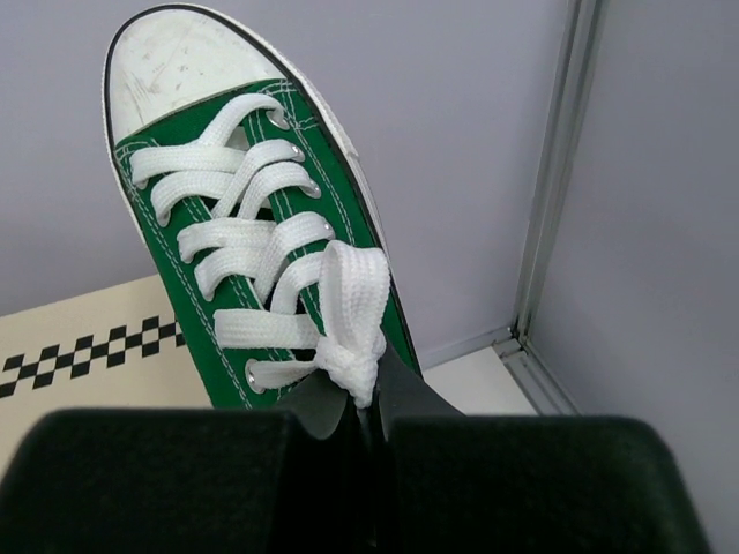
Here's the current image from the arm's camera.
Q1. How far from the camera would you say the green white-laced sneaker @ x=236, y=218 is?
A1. Maybe 14 centimeters.

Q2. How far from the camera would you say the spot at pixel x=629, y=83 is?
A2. Maybe 47 centimeters.

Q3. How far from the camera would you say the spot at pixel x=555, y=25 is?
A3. Maybe 50 centimeters.

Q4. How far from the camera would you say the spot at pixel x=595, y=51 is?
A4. Maybe 51 centimeters.

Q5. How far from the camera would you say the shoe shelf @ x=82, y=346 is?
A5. Maybe 33 centimeters.

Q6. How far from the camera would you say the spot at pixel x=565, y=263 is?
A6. Maybe 67 centimeters.

